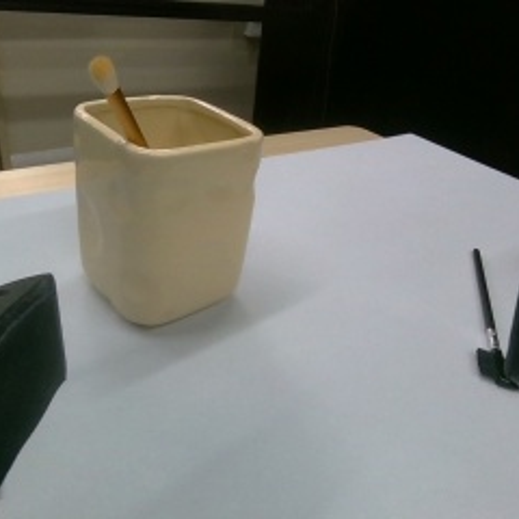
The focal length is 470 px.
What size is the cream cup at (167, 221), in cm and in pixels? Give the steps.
Physical span ≈ 13.6 cm
Endpoints: (167, 96), (167, 321)
Span in the image = 321 − 96 = 225 px
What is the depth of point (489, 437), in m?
0.240
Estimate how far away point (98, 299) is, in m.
0.289
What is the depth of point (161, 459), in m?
0.207
